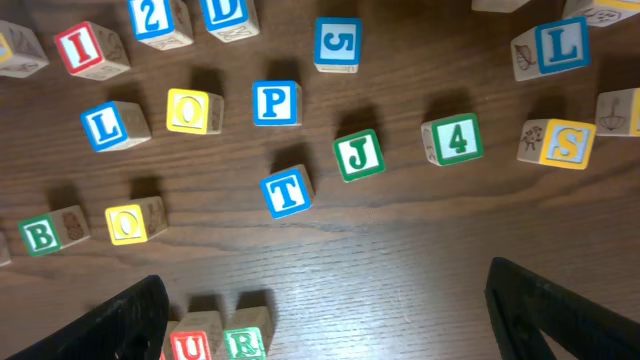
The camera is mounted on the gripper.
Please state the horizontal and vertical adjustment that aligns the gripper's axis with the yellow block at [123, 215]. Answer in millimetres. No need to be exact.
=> 148 mm left / 56 mm down.
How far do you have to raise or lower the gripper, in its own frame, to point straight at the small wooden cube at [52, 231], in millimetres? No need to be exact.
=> 72 mm down.
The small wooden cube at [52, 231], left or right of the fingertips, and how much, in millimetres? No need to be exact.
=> 209 mm left.
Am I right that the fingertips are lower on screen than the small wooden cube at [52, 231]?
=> Yes.
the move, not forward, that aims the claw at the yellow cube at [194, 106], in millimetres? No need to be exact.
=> 87 mm left / 23 mm up.
